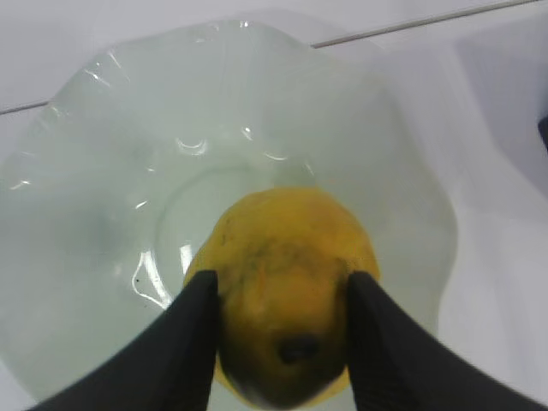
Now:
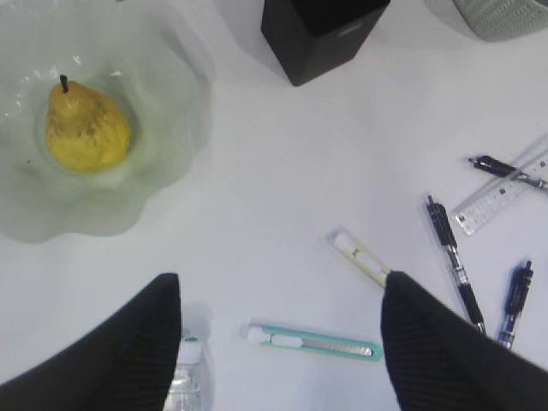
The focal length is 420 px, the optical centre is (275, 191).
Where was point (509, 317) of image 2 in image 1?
out of view
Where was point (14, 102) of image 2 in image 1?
[151, 179]
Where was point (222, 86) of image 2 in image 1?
[472, 214]
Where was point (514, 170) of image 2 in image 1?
out of view
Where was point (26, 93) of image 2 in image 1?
[172, 169]
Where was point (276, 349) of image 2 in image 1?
out of view
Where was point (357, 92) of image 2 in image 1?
out of view
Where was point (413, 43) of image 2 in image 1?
out of view
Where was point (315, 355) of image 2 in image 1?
out of view
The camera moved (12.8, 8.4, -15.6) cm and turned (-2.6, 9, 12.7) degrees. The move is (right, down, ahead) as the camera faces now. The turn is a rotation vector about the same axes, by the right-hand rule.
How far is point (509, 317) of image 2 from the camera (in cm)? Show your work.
Match in image 1: out of view, so can't triangulate
Depth ≈ 41.2 cm
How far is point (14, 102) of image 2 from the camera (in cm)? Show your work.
Match in image 1: (151, 179)
Lens distortion: small
With the camera's turn undone = (151, 179) rotated by (2.6, -9, -12.7) degrees = (74, 196)
Parallax in y = 196 - 102 = 94 px
Pixels from centre = 196 - 191 = 5 px
Depth = (focal length · move down - pixels from centre · move ahead) / parallax = (420 · 8.4 - 5 · (-15.6)) / 94 = (3528 - (-78)) / 94 = 3606 / 94 = 38.4 cm
